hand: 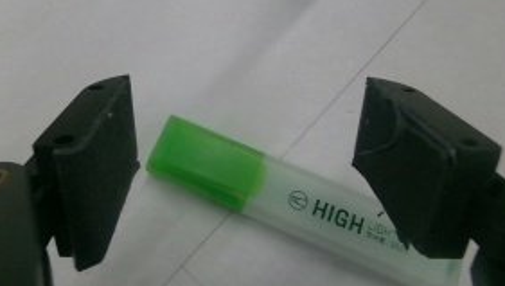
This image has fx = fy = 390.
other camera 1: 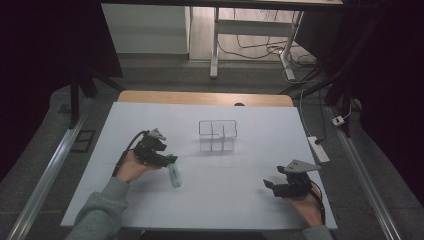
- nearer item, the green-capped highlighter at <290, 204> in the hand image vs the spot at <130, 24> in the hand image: The green-capped highlighter at <290, 204> in the hand image
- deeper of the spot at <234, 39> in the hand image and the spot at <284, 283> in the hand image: The spot at <234, 39> in the hand image
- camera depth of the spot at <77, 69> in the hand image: 159 millimetres
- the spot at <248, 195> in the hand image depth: 142 millimetres
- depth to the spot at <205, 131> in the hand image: 146 millimetres
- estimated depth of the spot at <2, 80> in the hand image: 153 millimetres
